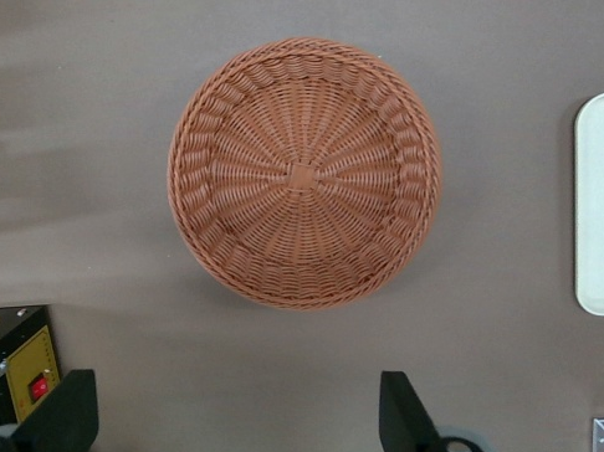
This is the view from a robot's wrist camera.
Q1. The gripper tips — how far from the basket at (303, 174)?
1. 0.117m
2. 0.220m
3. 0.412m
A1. 3

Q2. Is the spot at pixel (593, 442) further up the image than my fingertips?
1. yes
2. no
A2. 2

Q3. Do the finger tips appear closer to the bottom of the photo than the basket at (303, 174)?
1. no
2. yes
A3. 2

